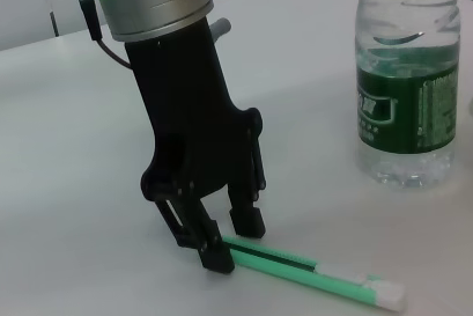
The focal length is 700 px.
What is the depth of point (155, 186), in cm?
37.5
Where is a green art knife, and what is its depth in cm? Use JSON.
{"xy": [316, 276], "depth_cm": 38.9}
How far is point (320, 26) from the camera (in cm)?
72.8
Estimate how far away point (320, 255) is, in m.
0.42
